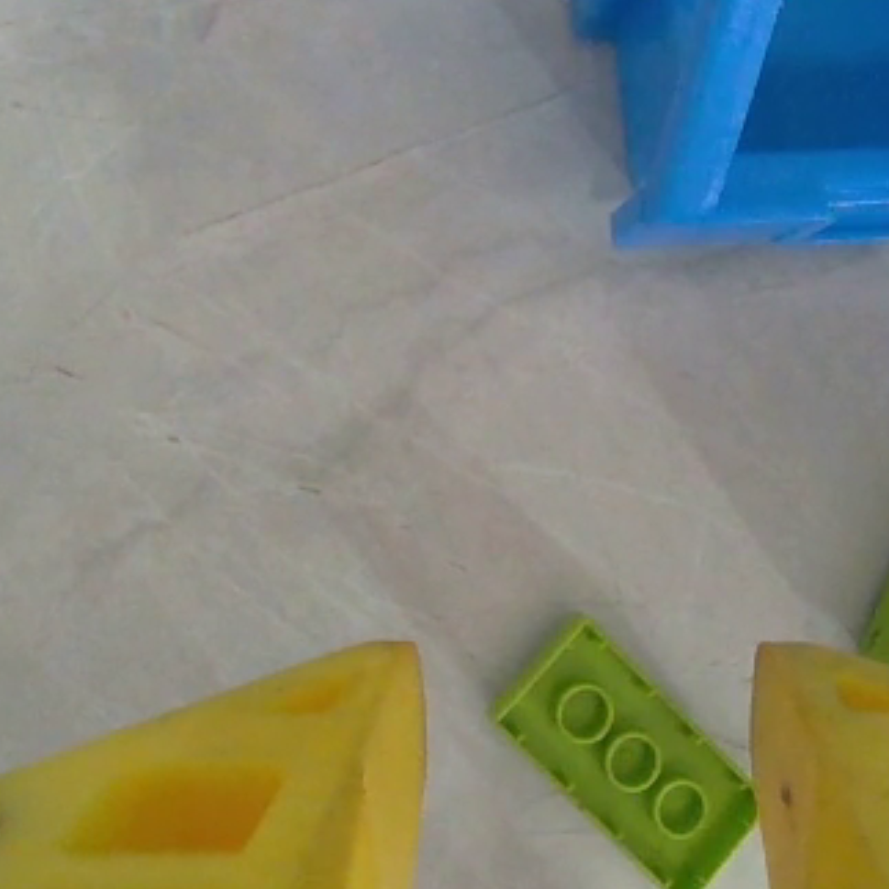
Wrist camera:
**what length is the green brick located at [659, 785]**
64 millimeters.

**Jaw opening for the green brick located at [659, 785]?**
Close to 30 millimeters.

